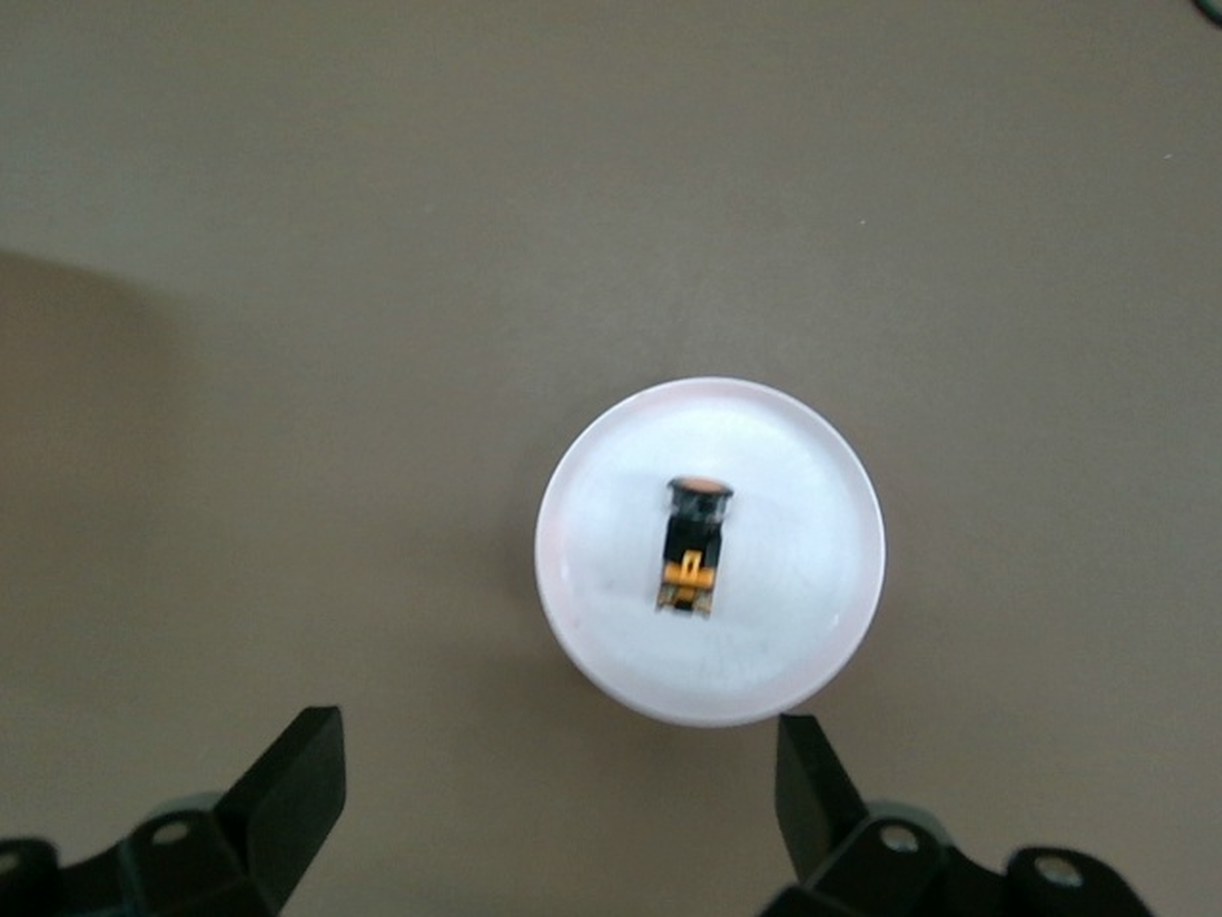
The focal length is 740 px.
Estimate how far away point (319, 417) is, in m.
0.424
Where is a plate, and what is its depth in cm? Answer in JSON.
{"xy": [804, 549], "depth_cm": 39.7}
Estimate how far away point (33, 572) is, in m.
0.442
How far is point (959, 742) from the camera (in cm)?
40.1
